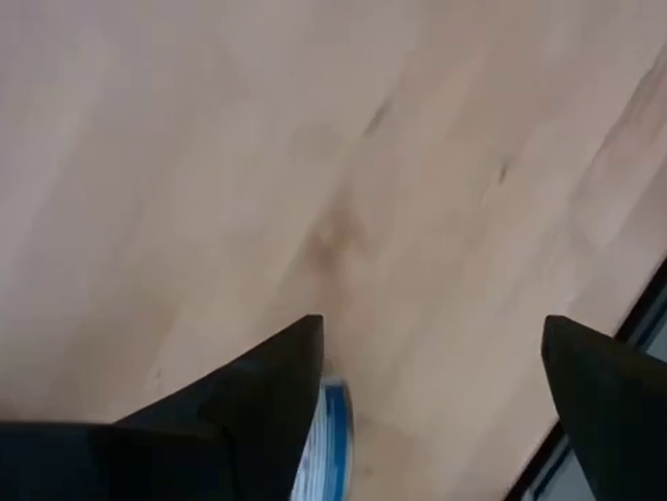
closest between the surface at (278, 458) and the surface at (407, 255): surface at (278, 458)
measured distance the surface at (534, 235) to the surface at (202, 95) (centimetres): 23.1
depth at the surface at (131, 155) (centimetres): 27.6
the surface at (534, 235) distance from lens (centimetres): 29.9
